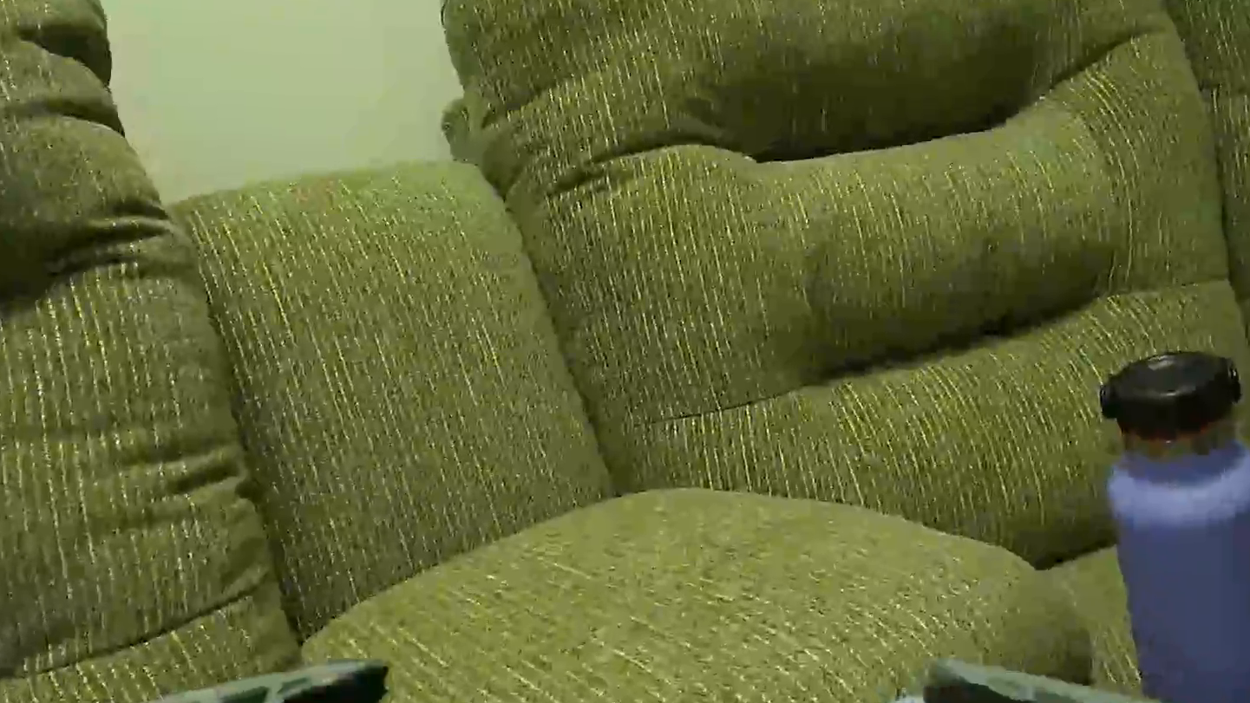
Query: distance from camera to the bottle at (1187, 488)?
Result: I'd say 34.9 cm.
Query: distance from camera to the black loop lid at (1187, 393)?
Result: 33.7 cm or so.
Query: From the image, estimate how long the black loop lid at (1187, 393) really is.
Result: Around 5.9 cm long.
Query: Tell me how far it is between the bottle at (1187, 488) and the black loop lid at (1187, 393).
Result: Just about 4.3 cm.
